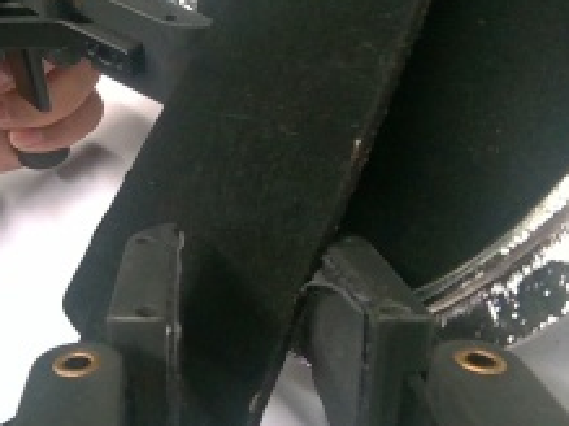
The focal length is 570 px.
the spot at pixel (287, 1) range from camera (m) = 0.099
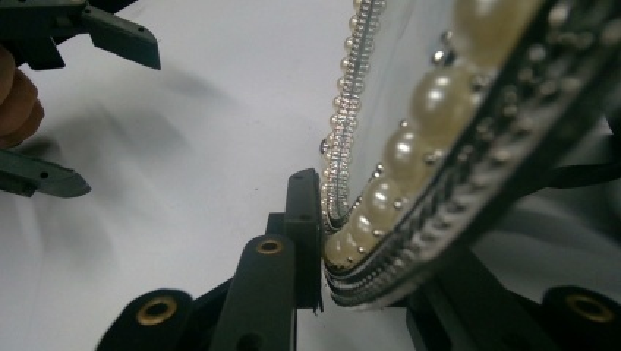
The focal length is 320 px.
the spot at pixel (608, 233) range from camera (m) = 0.108
